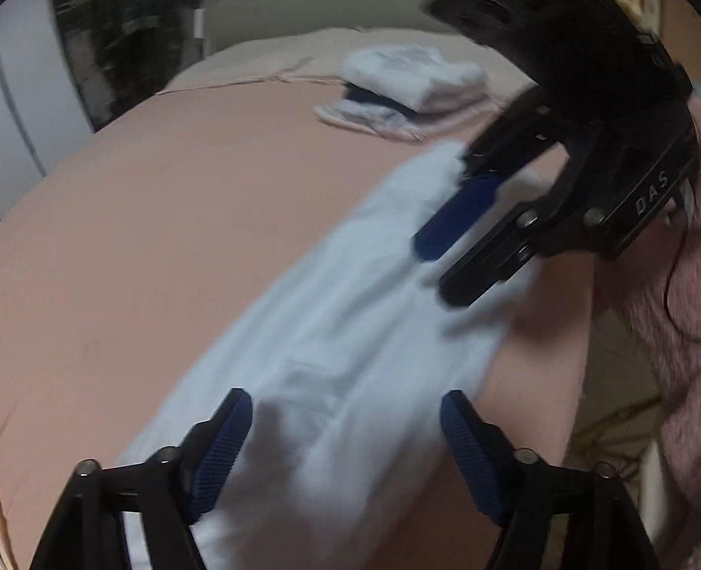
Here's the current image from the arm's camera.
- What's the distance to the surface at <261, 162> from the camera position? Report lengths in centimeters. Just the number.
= 32.4
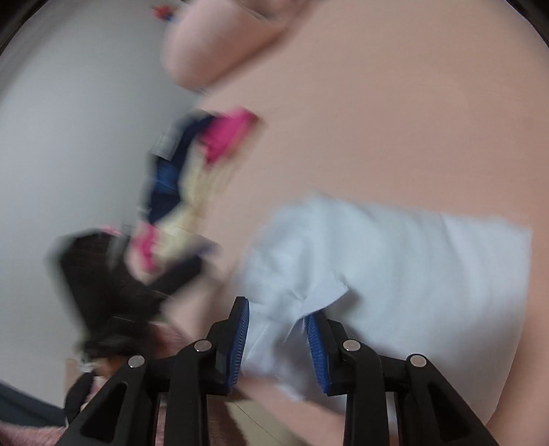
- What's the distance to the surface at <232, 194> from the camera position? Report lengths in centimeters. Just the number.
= 38.2
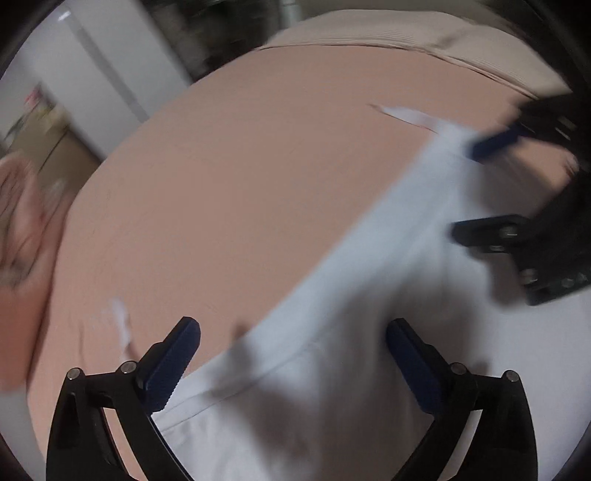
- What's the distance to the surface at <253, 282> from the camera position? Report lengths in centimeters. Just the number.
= 11.4
